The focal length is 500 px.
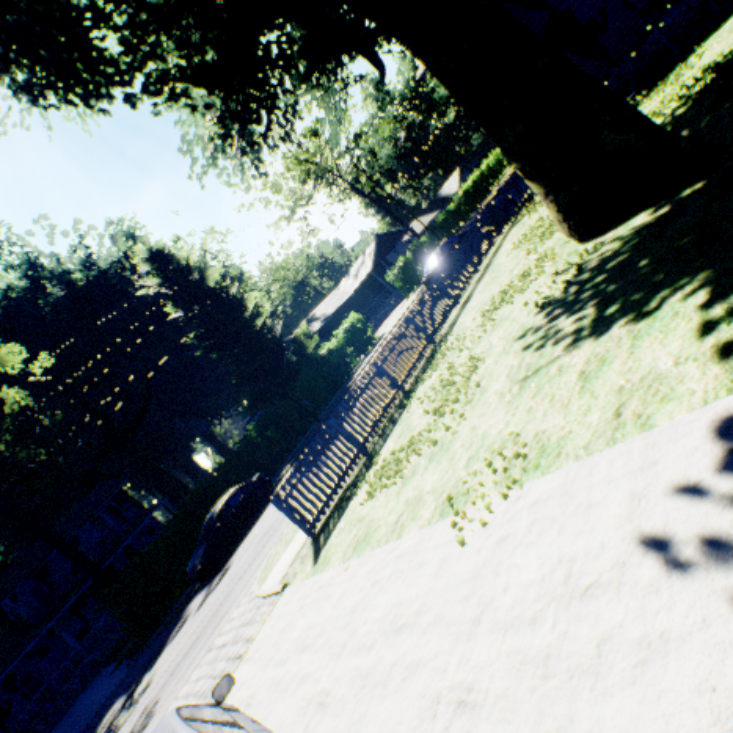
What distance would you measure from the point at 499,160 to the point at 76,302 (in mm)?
53859

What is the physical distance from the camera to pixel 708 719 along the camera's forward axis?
2.66m

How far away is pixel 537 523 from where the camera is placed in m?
4.90

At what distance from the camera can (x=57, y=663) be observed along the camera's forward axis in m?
36.2

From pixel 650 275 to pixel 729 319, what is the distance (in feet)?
7.03

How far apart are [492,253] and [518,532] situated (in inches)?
667

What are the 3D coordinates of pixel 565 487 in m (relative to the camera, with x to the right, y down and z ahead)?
(1.84, 1.09, 4.91)

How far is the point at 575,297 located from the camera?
834 cm

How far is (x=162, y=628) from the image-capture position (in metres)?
21.3

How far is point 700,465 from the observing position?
3.74 m

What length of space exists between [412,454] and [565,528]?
522cm

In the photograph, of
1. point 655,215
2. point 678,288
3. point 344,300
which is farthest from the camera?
point 344,300

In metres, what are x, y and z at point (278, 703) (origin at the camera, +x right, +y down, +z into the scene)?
(-1.15, 4.28, 6.92)

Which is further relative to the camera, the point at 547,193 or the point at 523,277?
the point at 523,277

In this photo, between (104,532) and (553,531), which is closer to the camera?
(553,531)

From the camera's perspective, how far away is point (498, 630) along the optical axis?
4349 millimetres

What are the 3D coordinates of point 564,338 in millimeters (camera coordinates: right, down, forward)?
(2892, -453, 7508)

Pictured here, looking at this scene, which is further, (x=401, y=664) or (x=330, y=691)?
(x=330, y=691)

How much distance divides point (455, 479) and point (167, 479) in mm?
56277

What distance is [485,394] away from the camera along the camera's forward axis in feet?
28.4

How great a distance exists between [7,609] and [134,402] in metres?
24.7

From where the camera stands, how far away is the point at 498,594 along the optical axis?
4.67 metres

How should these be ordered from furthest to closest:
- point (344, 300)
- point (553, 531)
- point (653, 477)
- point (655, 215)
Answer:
point (344, 300) → point (655, 215) → point (553, 531) → point (653, 477)
